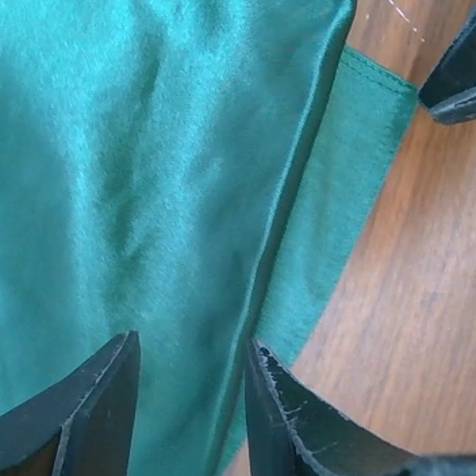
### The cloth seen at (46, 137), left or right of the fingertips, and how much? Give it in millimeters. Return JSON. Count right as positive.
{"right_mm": -54}

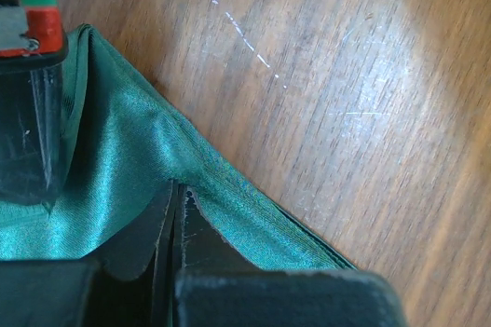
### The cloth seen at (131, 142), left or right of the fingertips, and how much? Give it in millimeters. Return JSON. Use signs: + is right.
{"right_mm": -19}

